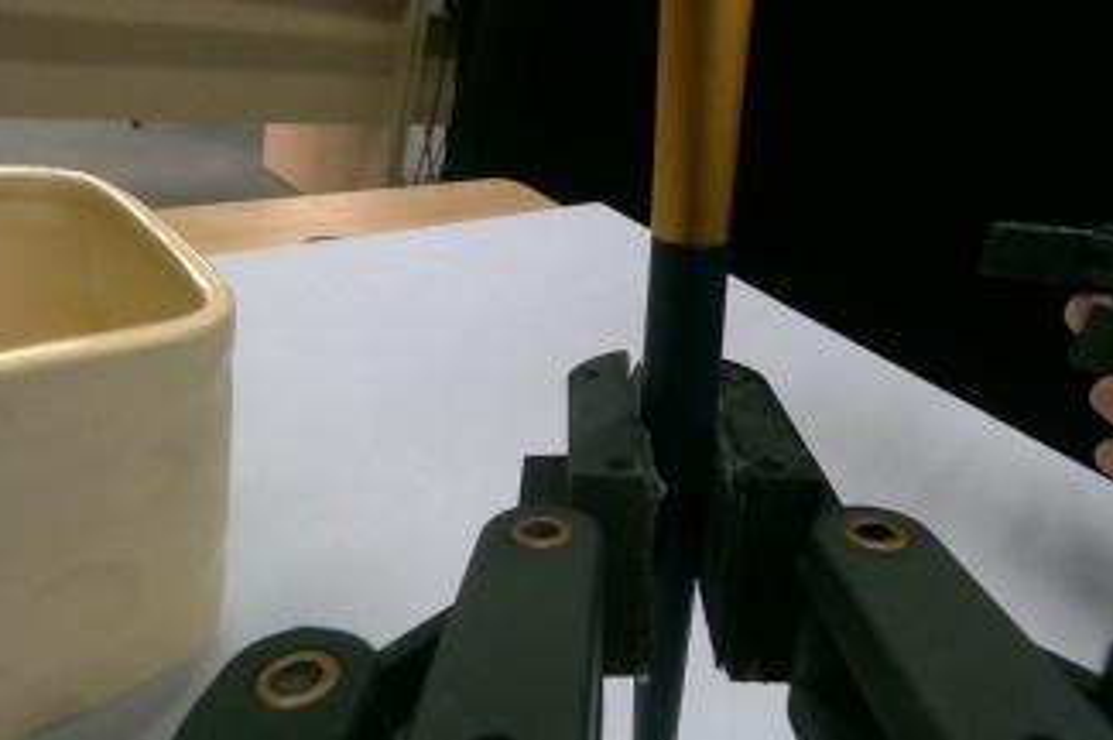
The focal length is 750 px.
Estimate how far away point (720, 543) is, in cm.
8.7
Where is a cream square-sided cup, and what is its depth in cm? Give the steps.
Position in the image: (49, 310)
Edges: (47, 169), (47, 724)
Size in pixels = 724 - 169 = 555 px
True size: about 13.3 cm
Distance from the camera = focal length * true size / size in pixels = 750 * 13.3 / 555 = 18.0 cm
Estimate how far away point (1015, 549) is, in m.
0.373
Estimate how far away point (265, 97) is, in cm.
159.5
